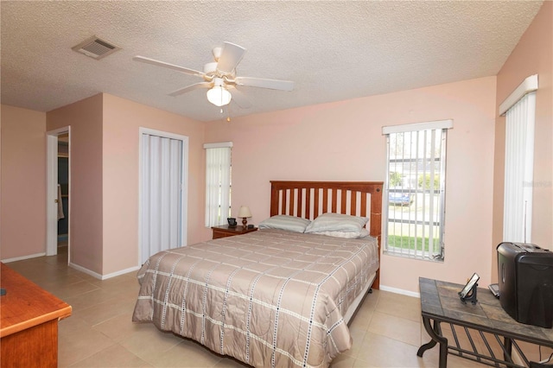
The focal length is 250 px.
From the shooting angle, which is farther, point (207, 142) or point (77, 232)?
point (207, 142)

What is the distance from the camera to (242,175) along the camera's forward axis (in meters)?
4.60

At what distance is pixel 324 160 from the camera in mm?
3779

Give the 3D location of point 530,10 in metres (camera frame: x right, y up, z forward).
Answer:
(1.74, 1.19, 1.72)

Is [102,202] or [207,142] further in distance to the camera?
[207,142]

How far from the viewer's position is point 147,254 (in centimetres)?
424

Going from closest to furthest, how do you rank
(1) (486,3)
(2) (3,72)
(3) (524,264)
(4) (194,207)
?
(3) (524,264) → (1) (486,3) → (2) (3,72) → (4) (194,207)

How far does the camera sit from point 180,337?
2.20 meters

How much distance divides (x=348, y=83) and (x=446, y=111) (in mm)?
1198

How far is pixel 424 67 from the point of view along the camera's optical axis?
2.57 m

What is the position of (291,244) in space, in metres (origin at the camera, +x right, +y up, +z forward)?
(0.16, -0.65, 2.70)

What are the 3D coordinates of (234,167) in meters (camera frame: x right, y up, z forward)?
(-0.78, 0.31, 4.70)

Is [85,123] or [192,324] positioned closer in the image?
[192,324]

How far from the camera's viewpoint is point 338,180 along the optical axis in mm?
3648

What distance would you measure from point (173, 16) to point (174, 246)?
153 inches

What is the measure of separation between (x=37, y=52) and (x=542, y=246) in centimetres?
435

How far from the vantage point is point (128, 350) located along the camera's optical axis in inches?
79.5

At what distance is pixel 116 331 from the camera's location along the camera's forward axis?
2.27 metres

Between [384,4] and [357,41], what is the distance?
1.40ft

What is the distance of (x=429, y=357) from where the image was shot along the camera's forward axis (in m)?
1.99

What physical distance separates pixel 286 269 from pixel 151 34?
2163 mm

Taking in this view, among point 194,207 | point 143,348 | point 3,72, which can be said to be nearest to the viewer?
point 143,348

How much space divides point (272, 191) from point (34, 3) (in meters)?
3.22
